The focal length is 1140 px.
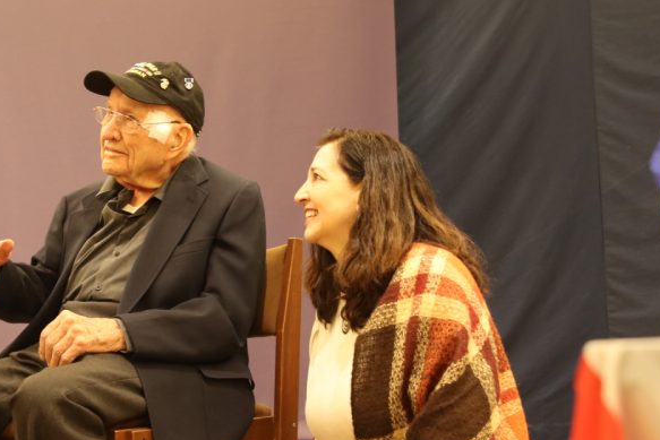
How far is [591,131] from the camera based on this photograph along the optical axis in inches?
157

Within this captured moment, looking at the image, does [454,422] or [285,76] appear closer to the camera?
[454,422]

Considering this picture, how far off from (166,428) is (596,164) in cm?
225

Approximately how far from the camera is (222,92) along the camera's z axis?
3.84 metres

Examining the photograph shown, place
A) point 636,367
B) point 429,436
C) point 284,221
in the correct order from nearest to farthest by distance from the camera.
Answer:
point 636,367 < point 429,436 < point 284,221

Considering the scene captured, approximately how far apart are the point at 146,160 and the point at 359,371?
80 centimetres

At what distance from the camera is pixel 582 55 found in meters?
4.03

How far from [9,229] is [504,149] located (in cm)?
174

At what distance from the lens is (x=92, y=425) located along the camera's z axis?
6.95 feet

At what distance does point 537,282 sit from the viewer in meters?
3.97

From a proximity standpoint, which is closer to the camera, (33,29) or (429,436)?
(429,436)

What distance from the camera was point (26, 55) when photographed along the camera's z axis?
4.00 m

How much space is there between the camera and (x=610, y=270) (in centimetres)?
395

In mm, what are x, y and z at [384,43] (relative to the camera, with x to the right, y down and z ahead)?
(169, -562, 3718)

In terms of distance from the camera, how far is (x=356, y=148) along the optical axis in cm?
217

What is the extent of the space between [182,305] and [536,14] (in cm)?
215

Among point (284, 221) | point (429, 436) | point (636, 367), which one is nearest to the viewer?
point (636, 367)

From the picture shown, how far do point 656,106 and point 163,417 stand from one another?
2.38 meters

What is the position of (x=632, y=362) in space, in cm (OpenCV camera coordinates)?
(22, 10, 86)

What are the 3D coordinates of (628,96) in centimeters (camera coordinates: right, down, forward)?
(99, -41, 398)

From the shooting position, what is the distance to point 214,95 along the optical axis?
3.85 meters

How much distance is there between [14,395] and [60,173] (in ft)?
6.01
